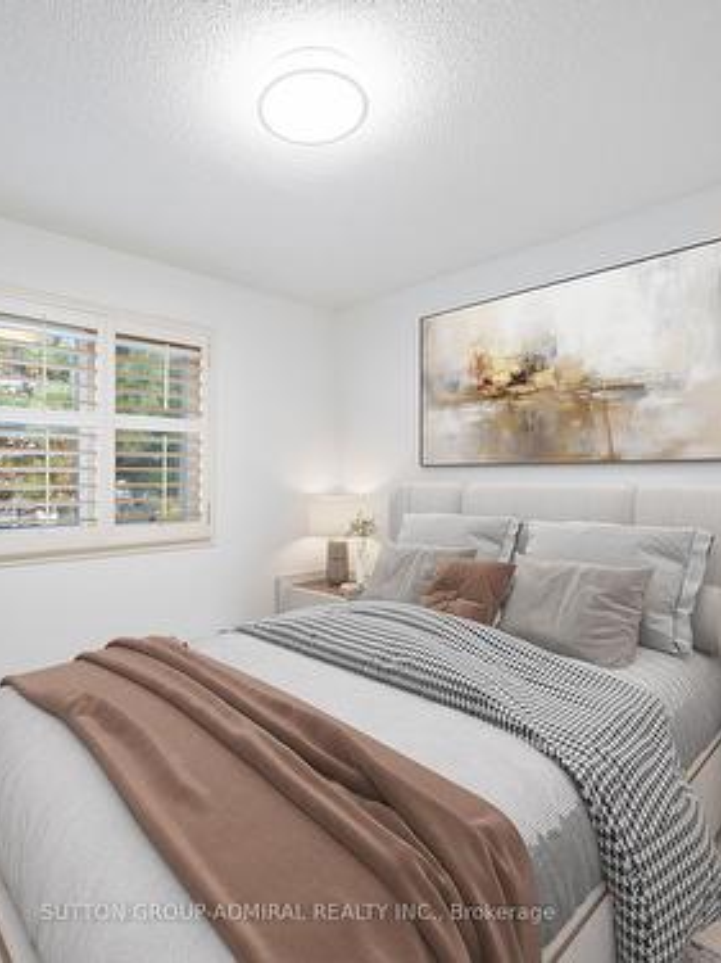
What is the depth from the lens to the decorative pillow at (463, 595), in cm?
230.3
